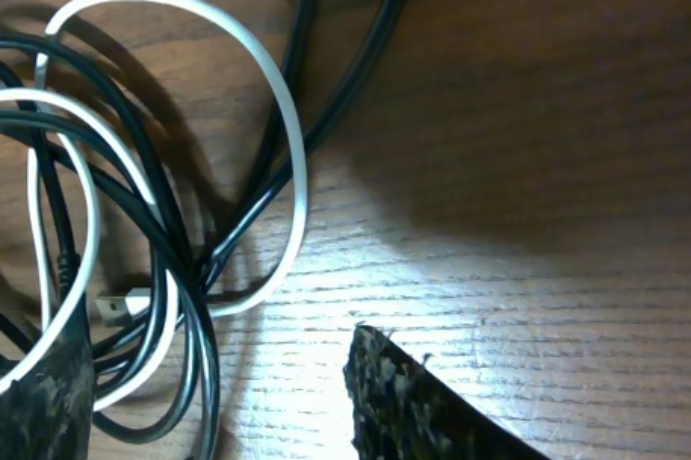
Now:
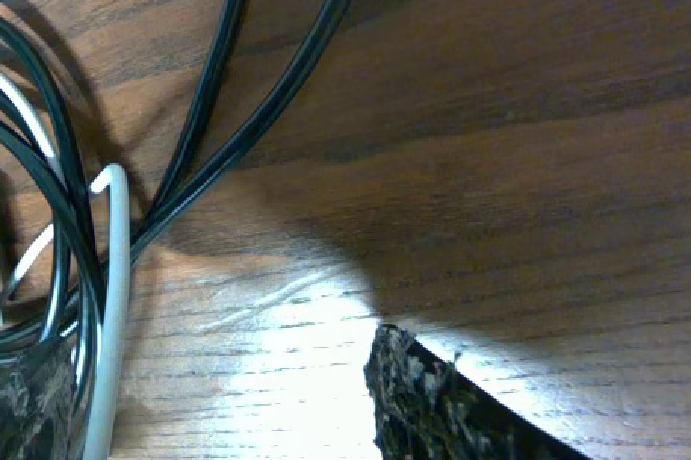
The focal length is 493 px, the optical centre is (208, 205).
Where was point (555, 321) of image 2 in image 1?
[453, 174]
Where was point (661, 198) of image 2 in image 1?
[544, 60]
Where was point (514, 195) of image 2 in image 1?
[427, 59]
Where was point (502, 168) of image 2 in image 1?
[418, 34]
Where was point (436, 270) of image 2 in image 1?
[358, 129]
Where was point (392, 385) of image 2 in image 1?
on the gripper
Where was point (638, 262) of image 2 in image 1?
[523, 118]
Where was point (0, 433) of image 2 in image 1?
on the gripper
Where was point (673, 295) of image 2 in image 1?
[547, 147]
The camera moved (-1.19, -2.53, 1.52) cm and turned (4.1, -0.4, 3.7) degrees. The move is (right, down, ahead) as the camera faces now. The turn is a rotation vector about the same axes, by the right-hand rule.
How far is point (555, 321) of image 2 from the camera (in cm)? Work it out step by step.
In image 1: (453, 174)
Lens distortion: small
Without the rotation = (453, 174) rotated by (-4.1, 0.4, -3.7) degrees = (455, 193)
Shift in y = 193 - 321 = -128 px
Pixels from centre = 193 - 205 = -12 px
Depth = (focal length * move down - pixels from centre * move ahead) / shift = (493 * (-2.53) - (-12) * 1.52) / (-128) = (-1247.29 - (-18.24)) / (-128) = -1229.05 / (-128) = 9.6 cm
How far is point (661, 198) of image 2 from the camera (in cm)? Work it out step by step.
In image 1: (544, 60)
Lens distortion: small
Without the rotation = (544, 60) rotated by (-4.1, 0.4, -3.7) degrees = (534, 76)
Shift in x = 534 - 661 = -127 px
Pixels from centre = 534 - 208 = 326 px
Depth = (focal length * move right - pixels from centre * move ahead) / shift = (493 * (-1.19) - 326 * 1.52) / (-127) = (-586.67 - 495.52) / (-127) = -1082.19 / (-127) = 8.5 cm
